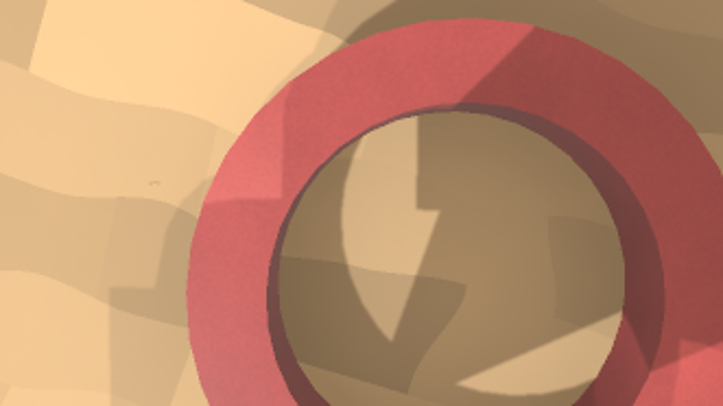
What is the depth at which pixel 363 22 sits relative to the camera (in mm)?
183

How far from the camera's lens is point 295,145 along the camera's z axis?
0.523ft

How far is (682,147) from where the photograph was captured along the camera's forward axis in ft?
0.524

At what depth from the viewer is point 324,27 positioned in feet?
0.599

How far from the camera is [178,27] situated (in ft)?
0.599

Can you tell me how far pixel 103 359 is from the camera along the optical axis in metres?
0.185

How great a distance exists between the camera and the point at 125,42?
0.183 metres
